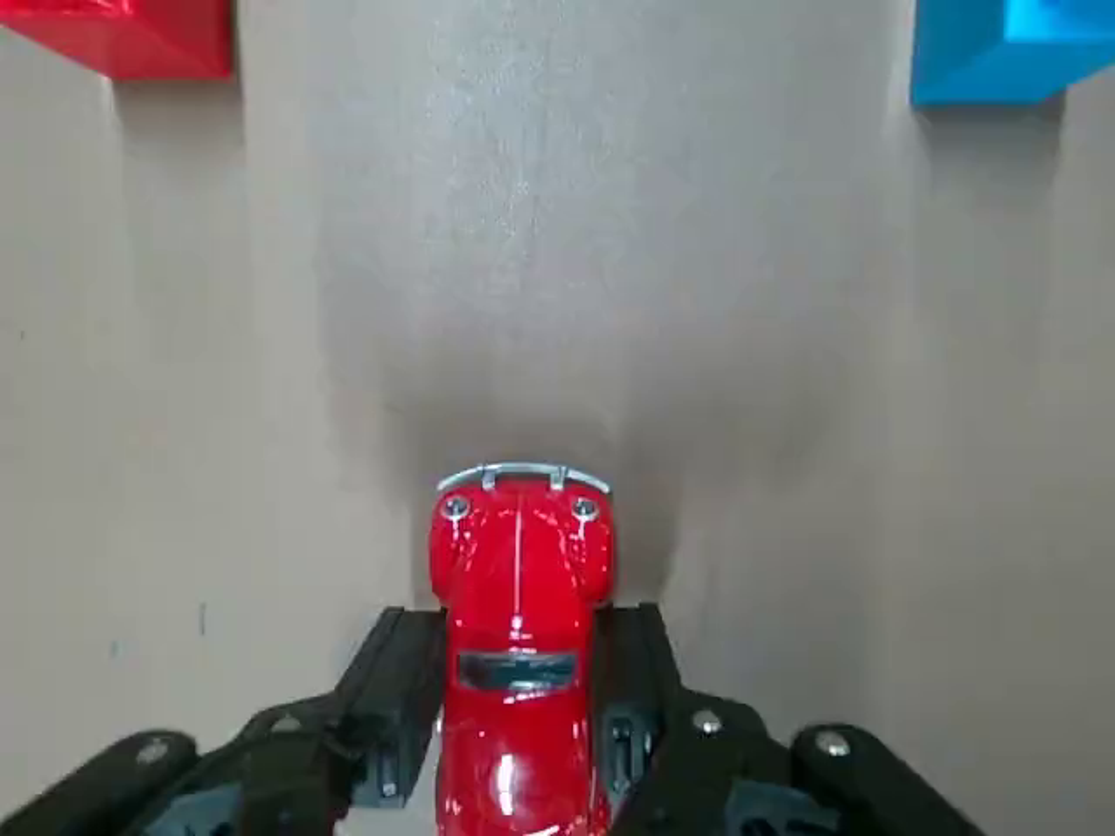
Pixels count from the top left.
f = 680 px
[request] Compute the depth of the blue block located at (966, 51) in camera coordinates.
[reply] Roughly 14.3 centimeters.
